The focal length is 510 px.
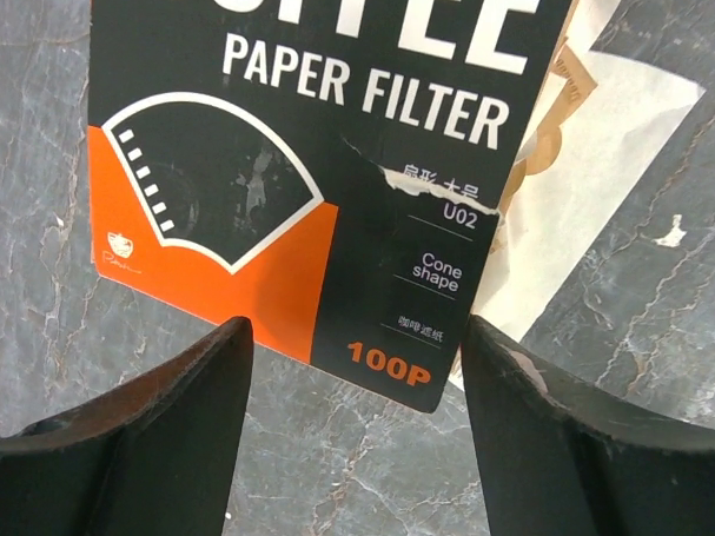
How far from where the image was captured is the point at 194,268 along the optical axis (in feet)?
0.530

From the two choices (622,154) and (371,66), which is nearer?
(371,66)

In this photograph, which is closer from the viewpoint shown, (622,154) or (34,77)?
(622,154)

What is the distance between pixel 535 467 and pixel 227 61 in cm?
12.0

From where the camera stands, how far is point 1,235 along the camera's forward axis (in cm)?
29.0

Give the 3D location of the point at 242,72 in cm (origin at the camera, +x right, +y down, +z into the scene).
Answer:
(-3.0, -5.2, 13.4)

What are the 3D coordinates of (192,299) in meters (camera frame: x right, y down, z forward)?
(-0.054, 0.010, 0.167)

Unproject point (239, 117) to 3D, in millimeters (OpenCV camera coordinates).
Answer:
(-32, -41, 138)

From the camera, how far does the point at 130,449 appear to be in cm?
7.0

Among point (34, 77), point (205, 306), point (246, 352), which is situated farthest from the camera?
point (34, 77)

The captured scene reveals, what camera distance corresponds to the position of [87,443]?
6.3 cm

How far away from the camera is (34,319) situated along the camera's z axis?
0.305 metres

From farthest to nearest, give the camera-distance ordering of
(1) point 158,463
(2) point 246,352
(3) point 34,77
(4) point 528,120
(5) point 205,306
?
(3) point 34,77
(5) point 205,306
(2) point 246,352
(4) point 528,120
(1) point 158,463

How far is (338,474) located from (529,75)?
0.203 m

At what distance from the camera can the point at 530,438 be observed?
0.291 feet

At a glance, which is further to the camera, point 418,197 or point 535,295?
point 535,295

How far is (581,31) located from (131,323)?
0.244 meters

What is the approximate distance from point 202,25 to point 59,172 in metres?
0.163

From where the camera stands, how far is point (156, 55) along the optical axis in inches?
5.59

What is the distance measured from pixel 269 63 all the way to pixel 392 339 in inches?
3.14

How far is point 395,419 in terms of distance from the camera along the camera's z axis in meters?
0.222

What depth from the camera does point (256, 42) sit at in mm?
130

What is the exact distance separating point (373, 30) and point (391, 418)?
0.161 meters
